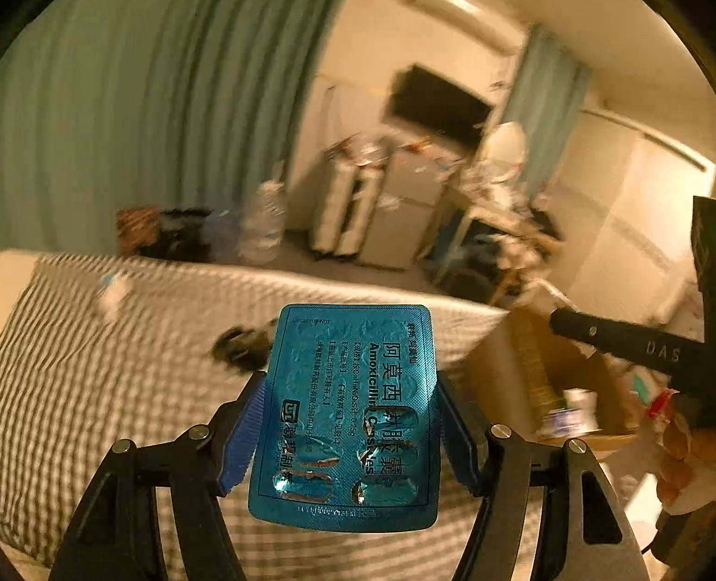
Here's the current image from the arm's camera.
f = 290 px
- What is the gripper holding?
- The gripper is holding a blue blister pack of amoxicillin capsules.
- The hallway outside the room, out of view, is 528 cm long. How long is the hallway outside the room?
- 528 cm
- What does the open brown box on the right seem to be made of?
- Cardboard
- What's the z-distance of pixel <220, 187> from the camera?
- 179.8 cm, roughly.
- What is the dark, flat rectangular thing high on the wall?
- It looks like a wall-mounted TV screen.
- What depth would a depth sensor at the camera report for pixel <478, 195>?
- Its depth is about 178.7 cm.
